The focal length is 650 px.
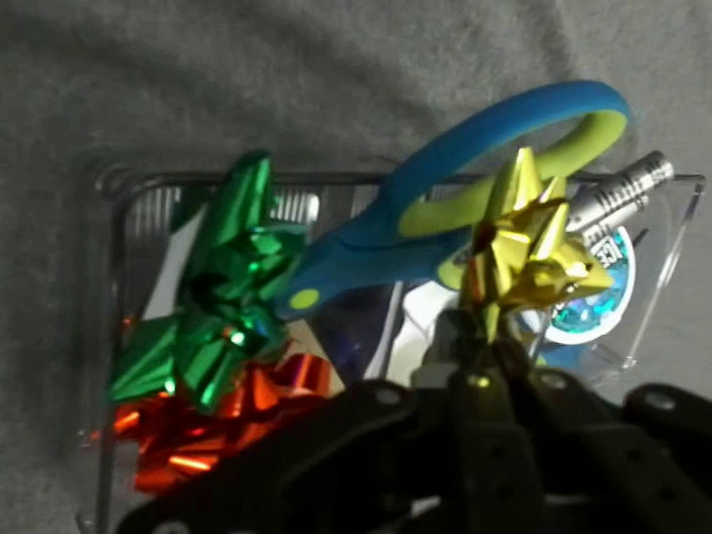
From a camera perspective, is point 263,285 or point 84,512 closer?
point 263,285

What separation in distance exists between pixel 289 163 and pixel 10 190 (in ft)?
0.302

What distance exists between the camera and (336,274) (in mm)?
206

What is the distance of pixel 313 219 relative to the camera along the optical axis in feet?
0.802

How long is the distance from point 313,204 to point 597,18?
0.609ft

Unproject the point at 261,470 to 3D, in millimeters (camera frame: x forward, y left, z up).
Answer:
(98, 14, -31)

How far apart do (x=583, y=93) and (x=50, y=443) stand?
0.675ft

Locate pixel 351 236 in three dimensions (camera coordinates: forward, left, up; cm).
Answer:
(20.5, 0.1, 1.0)

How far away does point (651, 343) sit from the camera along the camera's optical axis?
21.54 inches

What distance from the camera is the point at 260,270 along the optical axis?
15.5 centimetres

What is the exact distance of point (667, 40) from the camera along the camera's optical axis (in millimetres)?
373

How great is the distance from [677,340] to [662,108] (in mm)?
266

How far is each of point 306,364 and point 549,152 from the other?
11.1 cm

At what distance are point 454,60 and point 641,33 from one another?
149 millimetres

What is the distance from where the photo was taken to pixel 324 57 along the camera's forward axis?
22.7 centimetres

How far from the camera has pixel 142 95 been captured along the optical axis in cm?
19.5

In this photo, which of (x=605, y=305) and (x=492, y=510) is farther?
(x=605, y=305)

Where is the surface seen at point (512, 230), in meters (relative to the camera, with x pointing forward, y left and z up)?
(0.148, -0.036, 0.008)

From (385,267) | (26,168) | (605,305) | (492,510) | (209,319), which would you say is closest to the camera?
(492,510)

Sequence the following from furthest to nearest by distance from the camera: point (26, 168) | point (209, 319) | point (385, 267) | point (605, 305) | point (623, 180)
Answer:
1. point (605, 305)
2. point (623, 180)
3. point (385, 267)
4. point (26, 168)
5. point (209, 319)

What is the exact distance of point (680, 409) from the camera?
11.5cm

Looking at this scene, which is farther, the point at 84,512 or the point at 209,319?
the point at 84,512

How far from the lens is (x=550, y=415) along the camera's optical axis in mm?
115
